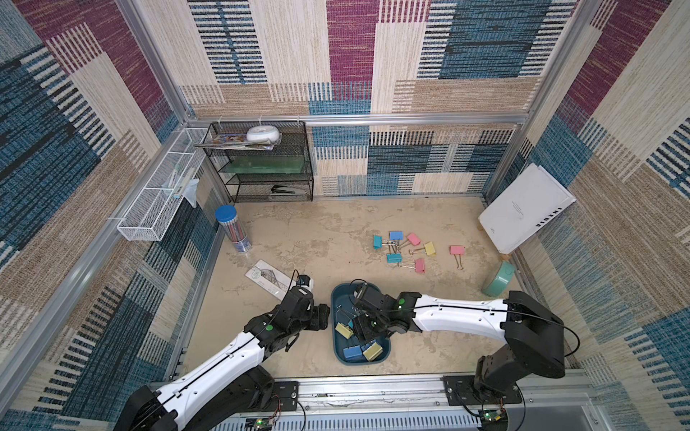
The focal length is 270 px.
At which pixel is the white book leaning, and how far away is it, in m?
(529, 203), 0.913 m
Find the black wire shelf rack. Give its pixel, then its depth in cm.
(261, 160), 108.5 cm
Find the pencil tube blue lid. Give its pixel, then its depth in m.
(226, 215), 0.907 m
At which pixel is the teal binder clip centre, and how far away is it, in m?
(390, 258), 1.019 m
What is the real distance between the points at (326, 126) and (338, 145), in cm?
9.3
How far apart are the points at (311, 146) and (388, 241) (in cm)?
48.0
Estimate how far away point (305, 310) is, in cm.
65.8
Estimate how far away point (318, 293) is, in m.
0.94
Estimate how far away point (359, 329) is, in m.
0.74
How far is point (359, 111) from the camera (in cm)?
95.8
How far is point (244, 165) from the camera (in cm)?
100.1
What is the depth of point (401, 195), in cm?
126.7
